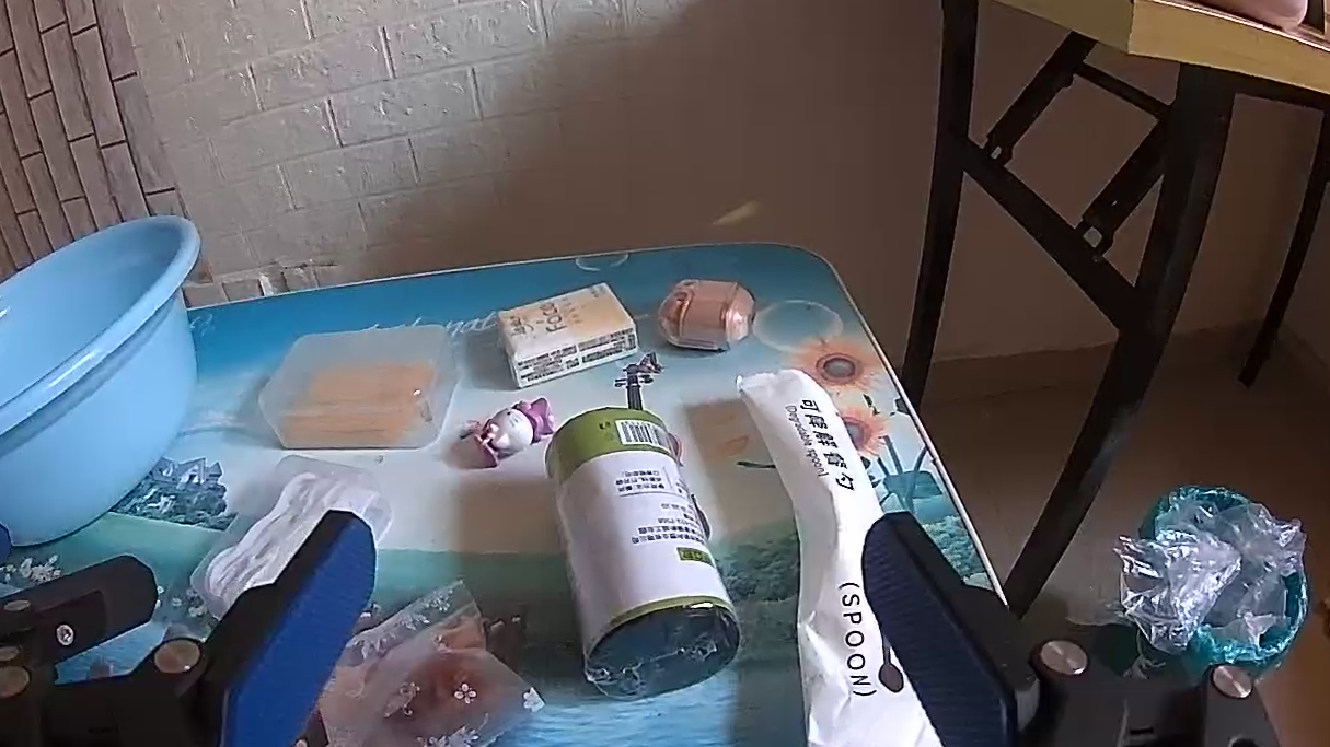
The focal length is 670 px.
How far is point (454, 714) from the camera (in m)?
0.17
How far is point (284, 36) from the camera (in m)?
0.72
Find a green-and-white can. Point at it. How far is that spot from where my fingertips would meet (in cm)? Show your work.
Where the fingertips would meet: pixel (623, 515), depth ≈ 12.9 cm
Green-and-white can: pixel (648, 588), depth ≈ 16.9 cm
Ahead = object depth - fingertip depth = 16.9 - 12.9 = 4.0 cm
Right of the fingertips ≈ 0.7 cm
Down from the fingertips ≈ 3.2 cm
Straight-line distance = √(ahead² + right² + down²) = √(4.0² + 0.7² + 3.2²) = 5.2 cm
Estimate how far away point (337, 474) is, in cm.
28.1
